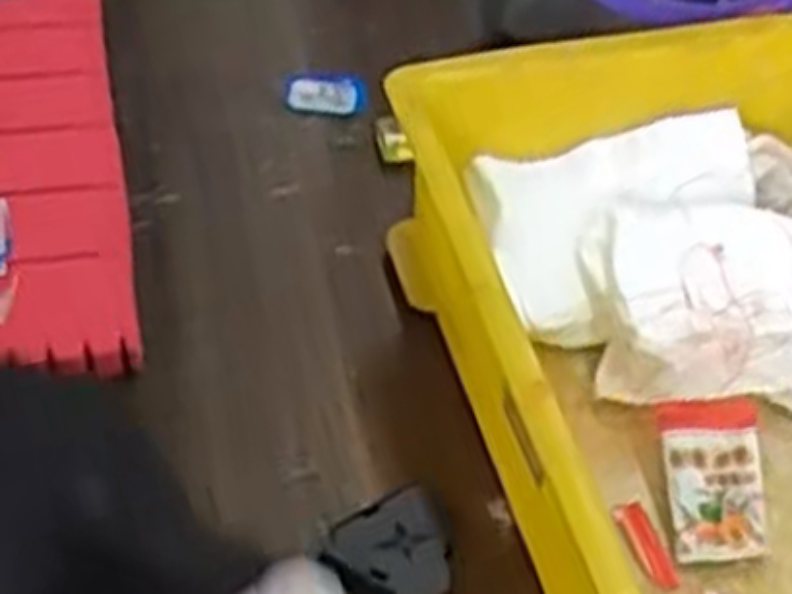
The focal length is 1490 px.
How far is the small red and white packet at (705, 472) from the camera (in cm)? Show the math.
Edge pixels: (705, 402), (721, 564)
Physical span ≈ 4.8 cm
Span in the image = √((721 - 705)² + (564 - 402)²) = 163 px
Distance from the camera = focal length · physical span / span in the image = 1490 · 4.8 / 163 = 43.9 cm
